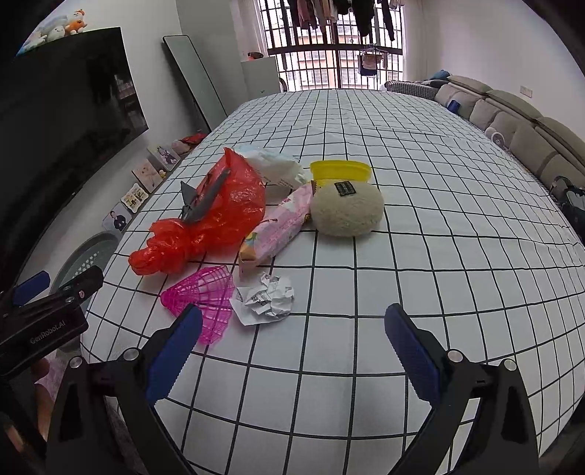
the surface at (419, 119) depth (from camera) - 51.3 centimeters.
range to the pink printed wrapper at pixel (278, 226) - 21.0 centimeters.
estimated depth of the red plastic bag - 20.8 centimeters.
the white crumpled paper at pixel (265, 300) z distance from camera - 16.1 centimeters.
